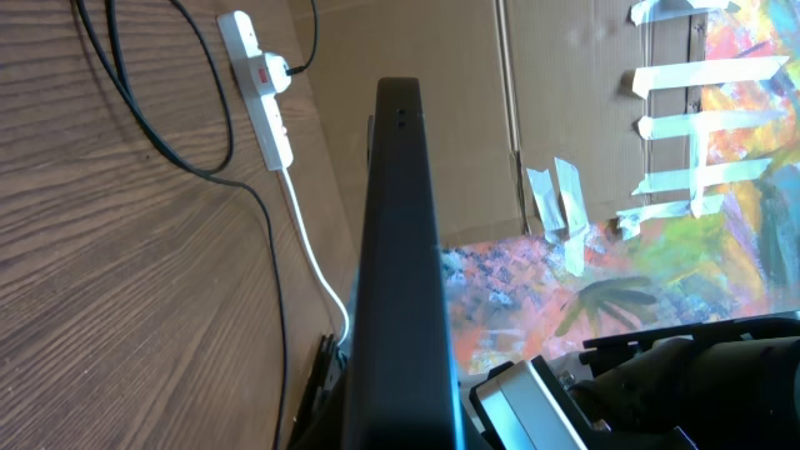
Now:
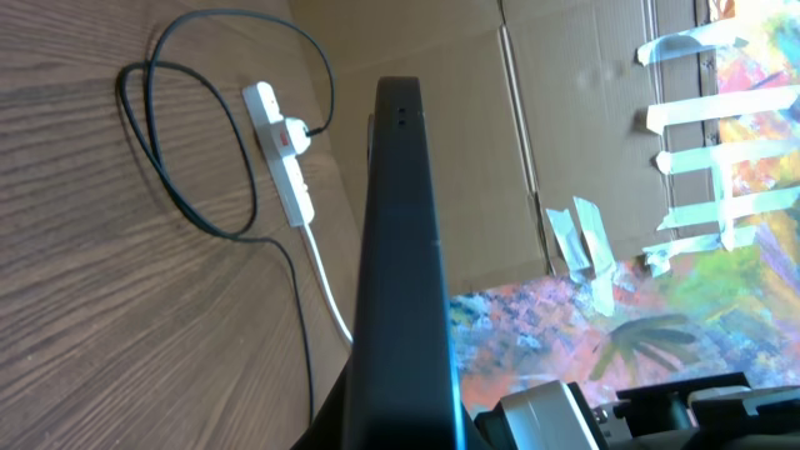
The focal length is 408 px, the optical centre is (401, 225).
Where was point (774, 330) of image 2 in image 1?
[727, 294]
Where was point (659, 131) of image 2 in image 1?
[644, 95]
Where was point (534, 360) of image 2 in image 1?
[504, 316]
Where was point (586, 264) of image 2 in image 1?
[561, 225]
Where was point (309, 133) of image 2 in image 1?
[289, 71]
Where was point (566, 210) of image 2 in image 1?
[547, 171]
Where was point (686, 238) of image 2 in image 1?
[658, 203]
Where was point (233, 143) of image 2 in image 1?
[207, 74]
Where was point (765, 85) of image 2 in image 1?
[751, 54]
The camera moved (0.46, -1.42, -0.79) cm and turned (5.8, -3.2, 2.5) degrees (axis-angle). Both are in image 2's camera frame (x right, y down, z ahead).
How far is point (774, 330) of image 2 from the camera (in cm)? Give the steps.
In image 1: (727, 294)
Lens distortion: small
With the camera's turn undone = (727, 294) rotated by (-5.8, 3.2, -2.5) degrees = (778, 326)
Parallax in x = 778 - 774 = 4 px, too small to triangulate
Estimated depth: about 106.7 cm
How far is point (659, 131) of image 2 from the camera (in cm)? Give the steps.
In image 1: (644, 95)
Lens distortion: small
With the camera's turn undone = (644, 95) rotated by (-5.8, 3.2, -2.5) degrees = (663, 125)
Parallax in y = 125 - 131 = -6 px, too small to triangulate
Estimated depth: about 93.2 cm
